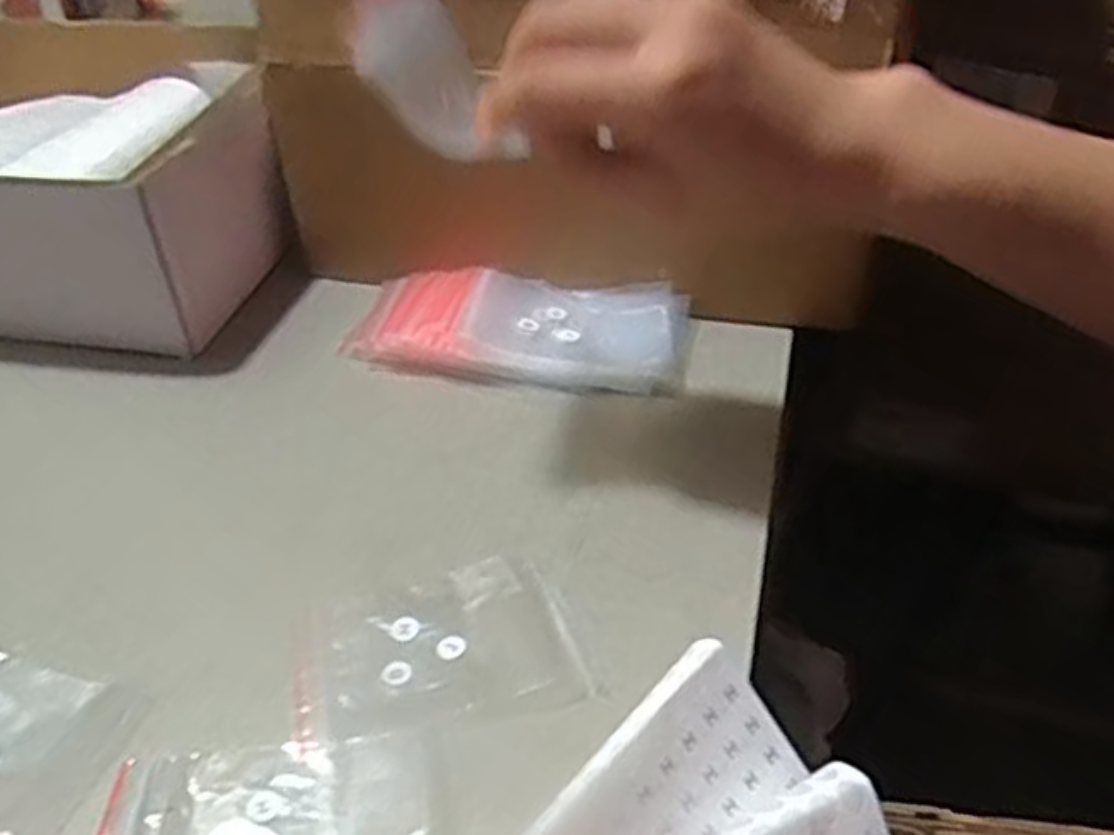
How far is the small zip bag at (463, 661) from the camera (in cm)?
35.1
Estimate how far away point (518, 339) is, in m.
0.482
